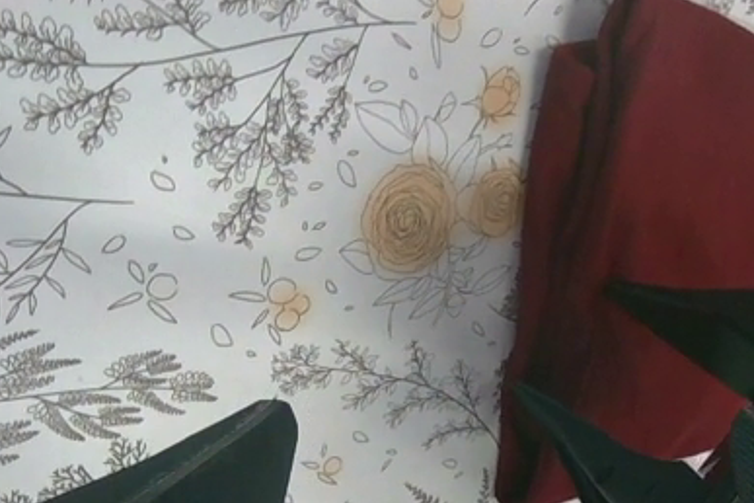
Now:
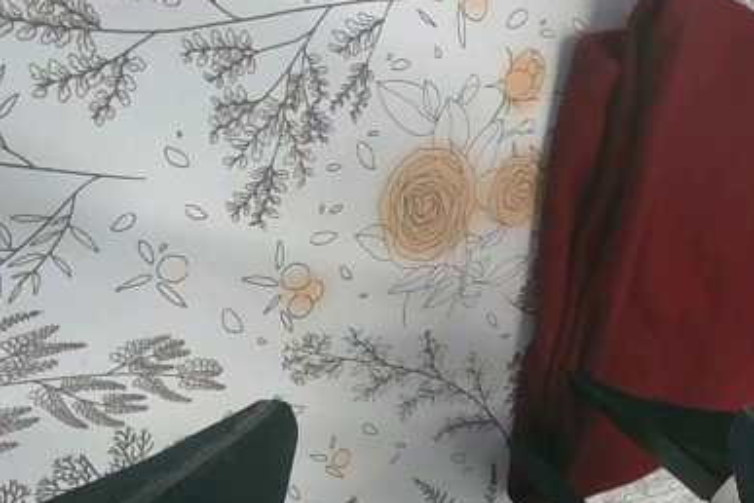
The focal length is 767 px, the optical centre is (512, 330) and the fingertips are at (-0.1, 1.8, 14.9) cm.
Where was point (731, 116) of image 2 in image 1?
[708, 123]
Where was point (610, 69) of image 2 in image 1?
[585, 79]
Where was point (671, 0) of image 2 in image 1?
[638, 7]
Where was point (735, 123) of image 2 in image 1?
[713, 130]
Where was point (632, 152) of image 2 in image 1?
[608, 162]
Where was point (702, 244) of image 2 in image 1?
[684, 250]
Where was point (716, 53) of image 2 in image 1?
[688, 58]
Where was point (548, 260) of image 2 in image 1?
[531, 269]
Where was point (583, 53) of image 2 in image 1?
[557, 66]
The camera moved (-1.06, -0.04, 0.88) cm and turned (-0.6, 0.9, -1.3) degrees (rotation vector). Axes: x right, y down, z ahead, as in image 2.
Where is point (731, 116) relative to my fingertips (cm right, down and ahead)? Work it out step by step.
Same point in image 1: (708, 123)
Lens distortion: small
With the camera's turn undone = (708, 123) rotated by (0.6, -0.9, 1.3) degrees = (700, 120)
Disparity in x = 700 − 731 = -31 px
Pixels from centre = 700 − 512 = 188 px
Depth = (focal length × move right − pixels from centre × move ahead) / disparity = (767 × (-1.06) − 188 × 0.88) / (-31) = (-813.02 − 165.44) / (-31) = -978.46 / (-31) = 31.6 cm
Right of the camera ≈ 9.1 cm
Down from the camera ≈ -8.9 cm
From the fingertips = (right, down, depth) − fingertips = (9.1, -8.9, 31.6) − (-0.1, 1.8, 14.9) = (9.2, -10.7, 16.7) cm
Would closing now pinch that exact spot? no
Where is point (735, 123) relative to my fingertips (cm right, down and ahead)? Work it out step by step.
Same point in image 1: (713, 130)
Lens distortion: small
With the camera's turn undone = (713, 130) rotated by (0.6, -0.9, 1.3) degrees = (705, 127)
Disparity in x = 705 − 735 = -30 px
Pixels from centre = 705 − 512 = 193 px
Depth = (focal length × move right − pixels from centre × move ahead) / disparity = (767 × (-1.06) − 193 × 0.88) / (-30) = (-813.02 − 169.84) / (-30) = -982.86 / (-30) = 32.8 cm
Right of the camera = (x − centre x) × depth / focal length = (735 − 512) × 32.8 / 767 = 9.5 cm
Down from the camera = (y − centre y) × depth / focal length = (123 − 330) × 32.8 / 767 = -8.9 cm
From the fingertips = (right, down, depth) − fingertips = (9.5, -8.9, 32.8) − (-0.1, 1.8, 14.9) = (9.6, -10.7, 17.9) cm
Would closing now pinch that exact spot? no
